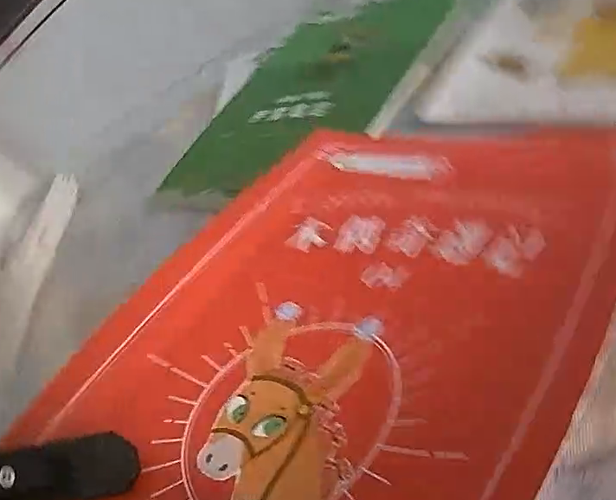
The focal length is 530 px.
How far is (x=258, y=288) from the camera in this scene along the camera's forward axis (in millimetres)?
180

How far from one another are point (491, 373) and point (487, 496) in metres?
0.032

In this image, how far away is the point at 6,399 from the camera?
0.338 m

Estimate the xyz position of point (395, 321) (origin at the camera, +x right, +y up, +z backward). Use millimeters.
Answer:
(24, -19, -144)

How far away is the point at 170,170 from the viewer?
39.4cm

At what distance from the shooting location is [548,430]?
0.102m

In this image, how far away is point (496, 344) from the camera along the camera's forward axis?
12.5cm

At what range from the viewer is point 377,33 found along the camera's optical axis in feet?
1.149

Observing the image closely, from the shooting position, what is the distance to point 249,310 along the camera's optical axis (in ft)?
0.571

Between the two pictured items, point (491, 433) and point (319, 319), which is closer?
point (491, 433)

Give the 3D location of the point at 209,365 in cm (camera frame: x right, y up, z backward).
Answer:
(-3.1, -3.5, -16.1)

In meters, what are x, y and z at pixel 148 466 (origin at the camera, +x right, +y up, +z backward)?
(-0.047, -0.061, -0.140)

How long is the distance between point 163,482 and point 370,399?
0.063 meters

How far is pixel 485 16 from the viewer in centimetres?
29.6

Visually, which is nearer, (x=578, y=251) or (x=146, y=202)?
(x=578, y=251)

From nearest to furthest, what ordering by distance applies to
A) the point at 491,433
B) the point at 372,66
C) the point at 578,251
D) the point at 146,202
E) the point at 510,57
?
1. the point at 491,433
2. the point at 578,251
3. the point at 510,57
4. the point at 372,66
5. the point at 146,202

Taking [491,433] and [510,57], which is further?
[510,57]

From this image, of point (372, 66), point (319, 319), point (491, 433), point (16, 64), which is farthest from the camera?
point (16, 64)

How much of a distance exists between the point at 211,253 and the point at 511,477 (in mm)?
142

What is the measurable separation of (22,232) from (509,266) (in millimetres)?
447

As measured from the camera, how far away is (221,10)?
50.0cm

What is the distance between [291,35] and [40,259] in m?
0.294

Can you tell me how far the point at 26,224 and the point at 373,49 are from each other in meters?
0.343
